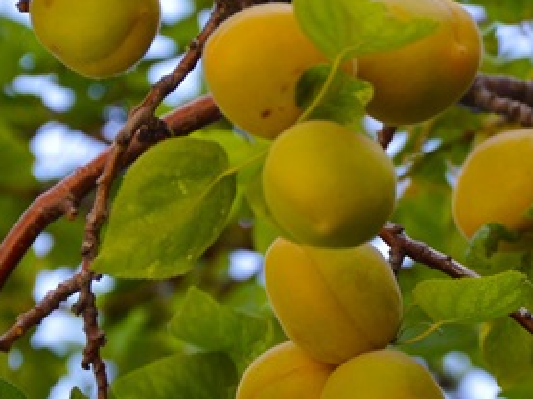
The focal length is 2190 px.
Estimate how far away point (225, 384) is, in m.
0.897
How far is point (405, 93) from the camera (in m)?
0.715
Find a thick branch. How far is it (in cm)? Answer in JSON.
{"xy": [45, 217], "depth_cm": 82.0}
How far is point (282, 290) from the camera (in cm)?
75.6
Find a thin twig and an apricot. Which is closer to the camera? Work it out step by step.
Thin twig: at (518, 315), depth ~ 79.7 cm
Apricot: at (259, 68), depth ~ 68.5 cm
Comparison: 68.5 < 79.7
Answer: apricot
